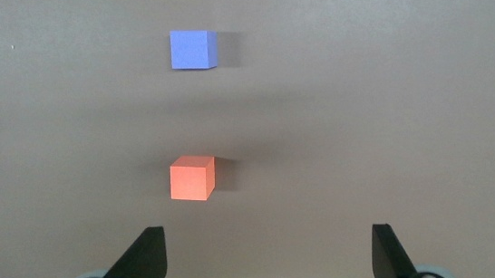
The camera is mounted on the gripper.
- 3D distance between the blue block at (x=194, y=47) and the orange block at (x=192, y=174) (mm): 215
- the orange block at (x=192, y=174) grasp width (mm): 74
